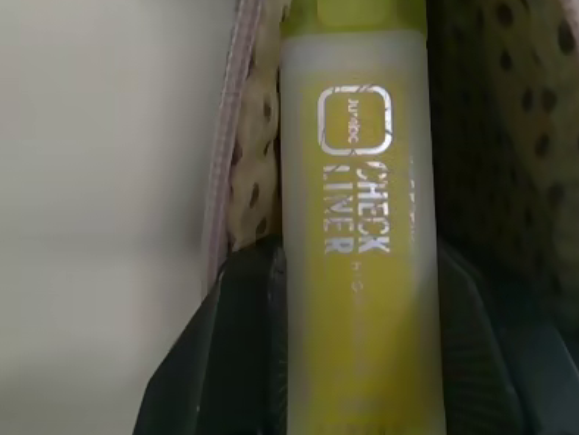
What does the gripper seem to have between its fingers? A yellow highlighter
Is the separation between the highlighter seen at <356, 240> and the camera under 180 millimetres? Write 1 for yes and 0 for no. 1
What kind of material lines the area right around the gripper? Cream mesh fabric with small holes
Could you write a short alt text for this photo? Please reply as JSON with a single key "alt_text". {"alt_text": "Close-up of a yellow highlighter between dark gripper fingers, beside cream mesh fabric with a pinkish edge"}
